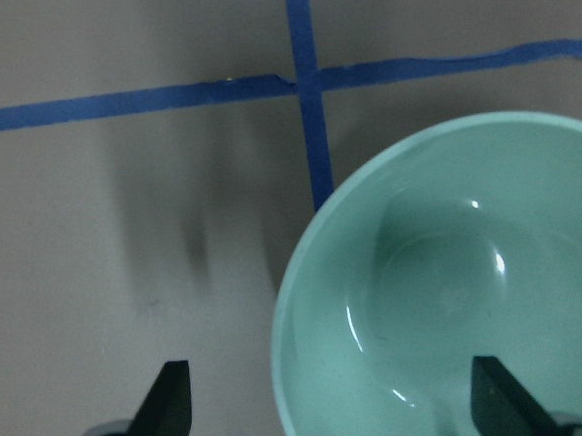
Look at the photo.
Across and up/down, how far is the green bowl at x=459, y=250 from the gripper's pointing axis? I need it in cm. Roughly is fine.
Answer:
right 6 centimeters, then up 3 centimeters
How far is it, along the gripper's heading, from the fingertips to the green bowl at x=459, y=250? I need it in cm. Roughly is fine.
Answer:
5 centimeters
